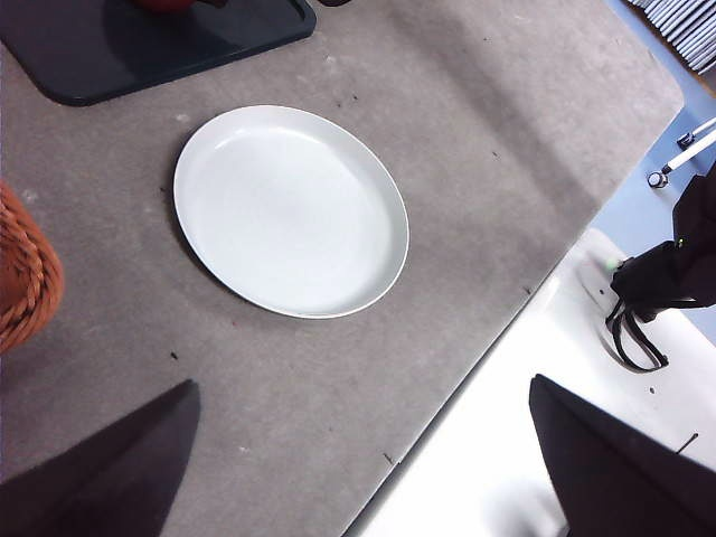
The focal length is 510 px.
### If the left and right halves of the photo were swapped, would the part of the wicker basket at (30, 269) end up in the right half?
Yes.

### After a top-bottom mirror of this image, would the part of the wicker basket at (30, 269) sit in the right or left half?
Left.

